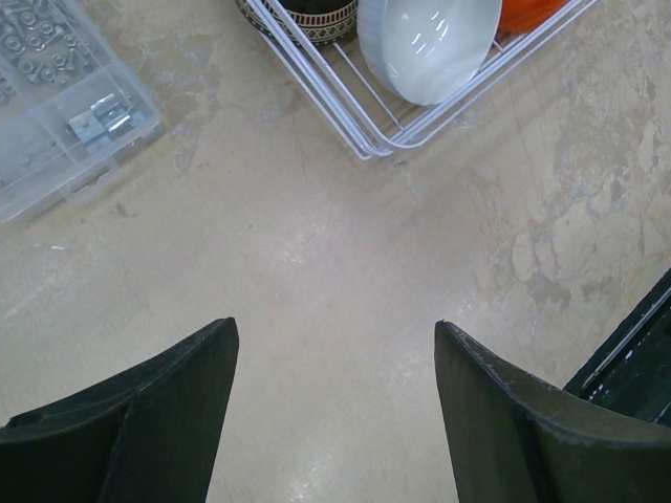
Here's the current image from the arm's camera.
Checking the surface at <9, 180> against the surface at <498, 253>, the one with less depth is the surface at <9, 180>.
Checking the surface at <532, 96> against the surface at <102, 305>, the one with less depth is the surface at <102, 305>.
The image puts the surface at <343, 252> at a depth of 38 cm.
In the real scene, the surface at <242, 432> and the surface at <531, 353> are separated by 26 cm, point to point.
The surface at <531, 353> has a depth from the camera of 40 cm.
Looking through the camera, the surface at <242, 432> is about 36 cm away.
